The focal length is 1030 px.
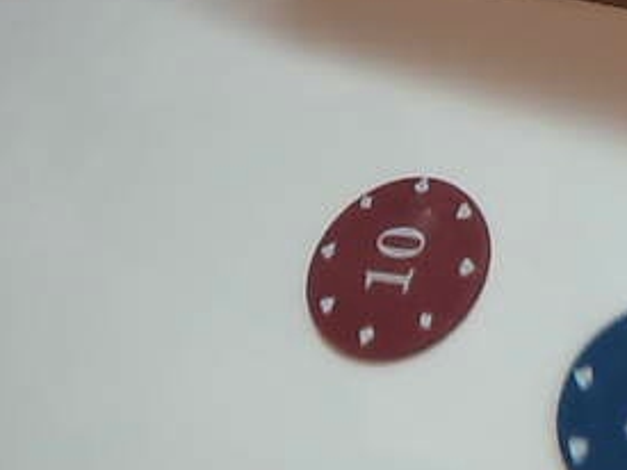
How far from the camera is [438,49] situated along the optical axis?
8.80 inches

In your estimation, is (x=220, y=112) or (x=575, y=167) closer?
(x=575, y=167)

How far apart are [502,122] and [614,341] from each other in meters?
0.056

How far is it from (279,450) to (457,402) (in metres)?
0.037

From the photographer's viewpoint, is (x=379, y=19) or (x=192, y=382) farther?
(x=379, y=19)

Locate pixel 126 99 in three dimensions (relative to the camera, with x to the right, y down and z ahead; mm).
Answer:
(-46, -33, 272)

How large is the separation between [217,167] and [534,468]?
110mm

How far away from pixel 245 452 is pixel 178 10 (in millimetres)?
128

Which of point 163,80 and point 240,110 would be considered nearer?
point 240,110

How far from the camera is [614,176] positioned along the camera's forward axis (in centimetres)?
18.5

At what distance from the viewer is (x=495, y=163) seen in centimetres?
20.1

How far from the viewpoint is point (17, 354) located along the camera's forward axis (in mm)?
247

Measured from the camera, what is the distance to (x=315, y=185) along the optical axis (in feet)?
0.732

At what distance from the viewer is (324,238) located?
0.697ft

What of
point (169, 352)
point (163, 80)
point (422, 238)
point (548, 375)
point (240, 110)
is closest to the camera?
point (548, 375)

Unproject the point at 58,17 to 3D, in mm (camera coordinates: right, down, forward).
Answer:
(-69, -59, 306)

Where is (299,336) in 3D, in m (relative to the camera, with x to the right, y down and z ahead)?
(-0.003, 0.020, 0.205)

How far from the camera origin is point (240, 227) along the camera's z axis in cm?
22.9

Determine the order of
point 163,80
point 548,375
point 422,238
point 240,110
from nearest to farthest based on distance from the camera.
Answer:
point 548,375 → point 422,238 → point 240,110 → point 163,80

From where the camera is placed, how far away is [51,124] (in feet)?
0.931

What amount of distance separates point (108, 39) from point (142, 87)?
25 millimetres

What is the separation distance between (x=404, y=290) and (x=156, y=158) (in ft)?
0.279

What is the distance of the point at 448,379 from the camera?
0.182 meters
